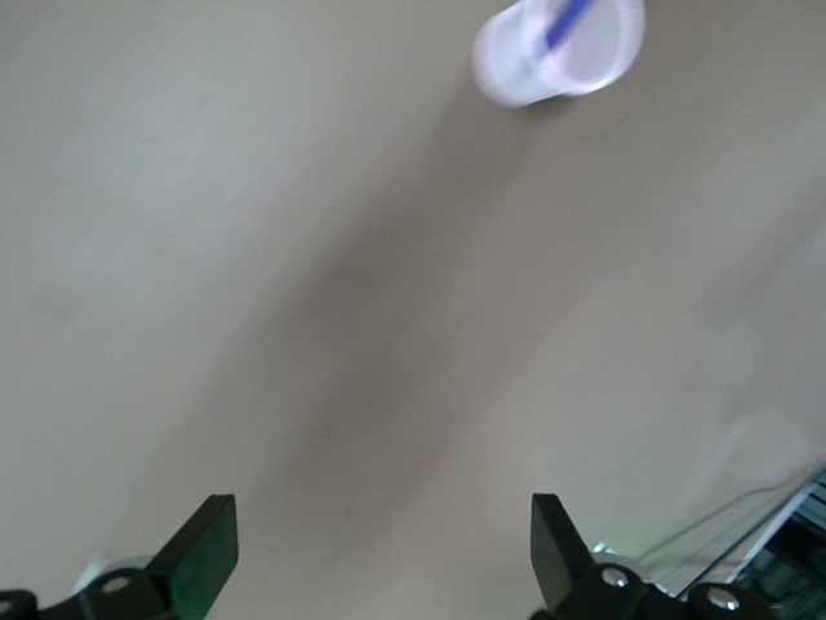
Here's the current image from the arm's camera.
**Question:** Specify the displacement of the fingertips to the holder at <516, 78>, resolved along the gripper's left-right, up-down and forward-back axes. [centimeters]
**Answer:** 9.3 centimeters right, 23.6 centimeters up and 27.0 centimeters forward

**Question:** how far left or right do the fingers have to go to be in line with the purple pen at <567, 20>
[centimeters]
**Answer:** 12.2 centimeters right

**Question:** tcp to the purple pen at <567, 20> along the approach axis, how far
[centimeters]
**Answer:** 22.9 centimeters

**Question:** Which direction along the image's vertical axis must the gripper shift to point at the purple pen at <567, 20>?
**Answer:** Up

